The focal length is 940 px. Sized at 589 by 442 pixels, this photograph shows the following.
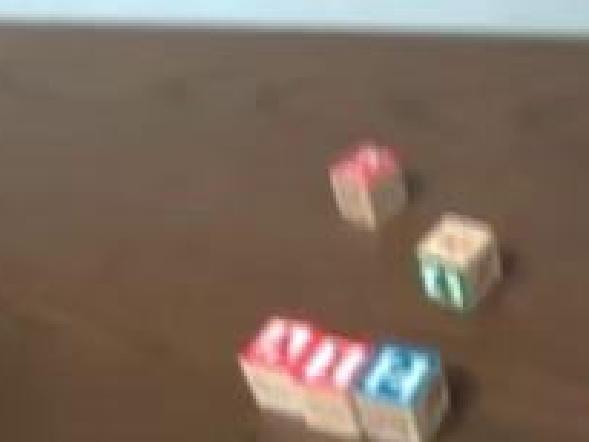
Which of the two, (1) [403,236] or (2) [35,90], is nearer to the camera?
(1) [403,236]

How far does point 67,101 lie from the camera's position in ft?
2.52

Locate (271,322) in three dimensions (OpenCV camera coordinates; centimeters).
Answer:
(-0.9, 4.8, 44.5)

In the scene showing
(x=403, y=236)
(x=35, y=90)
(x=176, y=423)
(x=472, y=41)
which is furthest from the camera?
(x=35, y=90)

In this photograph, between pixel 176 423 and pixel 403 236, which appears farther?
pixel 403 236

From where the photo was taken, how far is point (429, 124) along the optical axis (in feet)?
1.99

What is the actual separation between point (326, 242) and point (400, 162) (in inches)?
3.23

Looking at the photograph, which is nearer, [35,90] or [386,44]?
[386,44]

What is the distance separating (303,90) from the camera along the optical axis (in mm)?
685

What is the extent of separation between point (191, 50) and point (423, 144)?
0.27 m

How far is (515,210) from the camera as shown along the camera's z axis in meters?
0.51

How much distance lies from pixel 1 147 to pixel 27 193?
83mm

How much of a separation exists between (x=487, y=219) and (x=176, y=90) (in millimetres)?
313

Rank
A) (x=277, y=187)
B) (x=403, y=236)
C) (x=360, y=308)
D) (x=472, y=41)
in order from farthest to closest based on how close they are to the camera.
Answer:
(x=472, y=41), (x=277, y=187), (x=403, y=236), (x=360, y=308)

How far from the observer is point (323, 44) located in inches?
29.08

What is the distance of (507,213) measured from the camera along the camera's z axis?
0.51 metres

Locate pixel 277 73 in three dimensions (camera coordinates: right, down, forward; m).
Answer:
(-0.010, -0.111, 0.716)

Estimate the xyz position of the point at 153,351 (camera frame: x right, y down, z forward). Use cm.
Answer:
(-7.1, 6.8, 49.8)

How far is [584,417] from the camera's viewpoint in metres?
0.39

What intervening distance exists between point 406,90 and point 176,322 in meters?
0.24

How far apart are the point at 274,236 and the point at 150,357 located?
4.07 inches

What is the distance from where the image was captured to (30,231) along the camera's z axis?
2.049ft

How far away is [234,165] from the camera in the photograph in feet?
2.06
